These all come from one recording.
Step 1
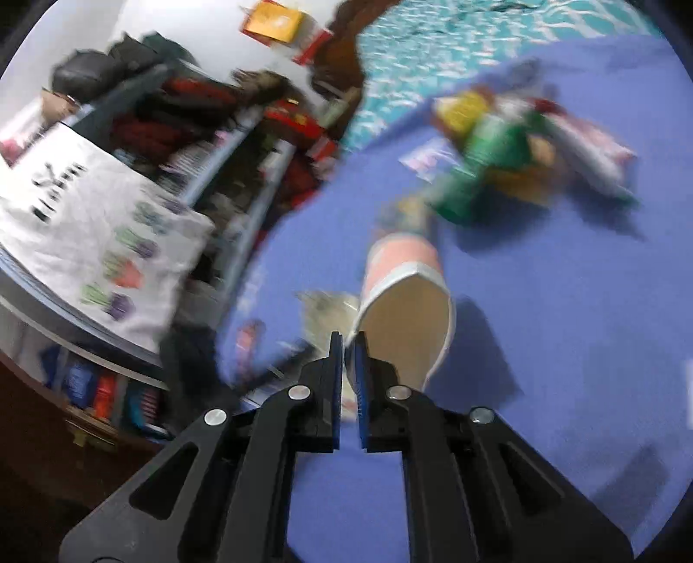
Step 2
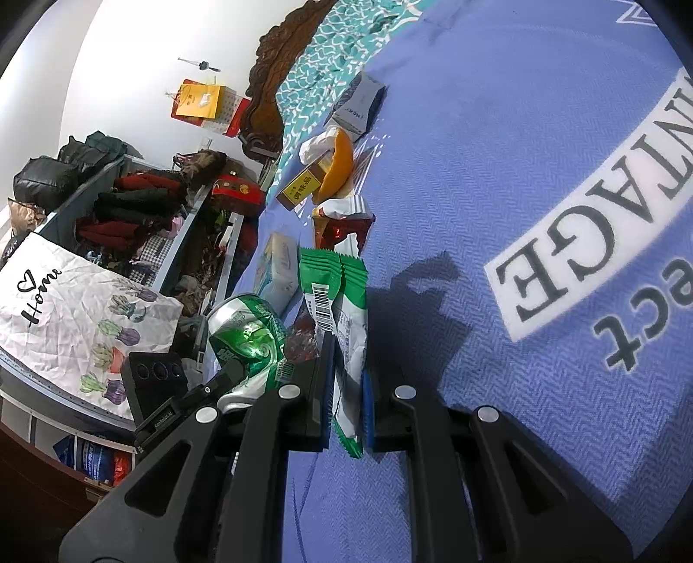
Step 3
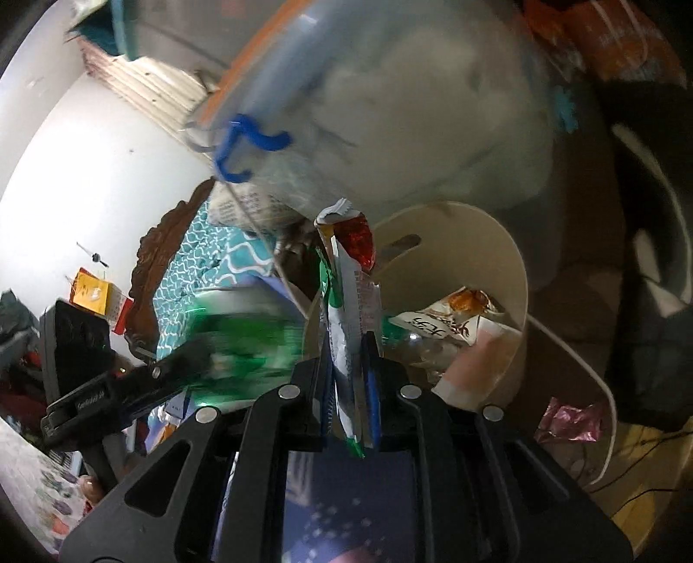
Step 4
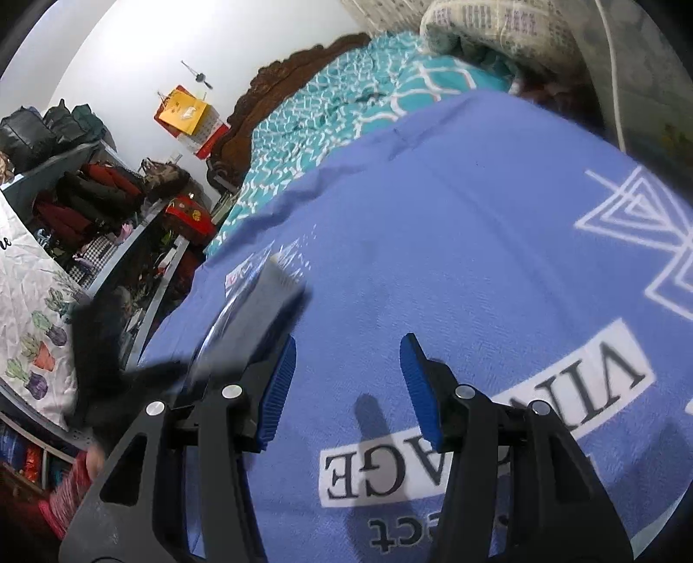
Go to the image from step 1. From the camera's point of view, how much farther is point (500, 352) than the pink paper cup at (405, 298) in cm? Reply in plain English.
About 2.2 cm further away.
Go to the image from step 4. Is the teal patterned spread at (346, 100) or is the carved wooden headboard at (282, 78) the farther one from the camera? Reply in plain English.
Looks like the carved wooden headboard.
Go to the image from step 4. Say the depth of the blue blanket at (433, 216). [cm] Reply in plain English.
About 19.9 cm from the camera.
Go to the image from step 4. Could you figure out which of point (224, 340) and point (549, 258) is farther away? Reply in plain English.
Point (224, 340) is the more distant one.
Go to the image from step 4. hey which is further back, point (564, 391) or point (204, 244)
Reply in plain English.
The farther one is point (204, 244).
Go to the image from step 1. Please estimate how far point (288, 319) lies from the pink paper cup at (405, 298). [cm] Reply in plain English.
Roughly 31.1 cm in a straight line.
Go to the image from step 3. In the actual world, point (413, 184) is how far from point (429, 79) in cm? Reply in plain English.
That's roughly 10.9 cm.
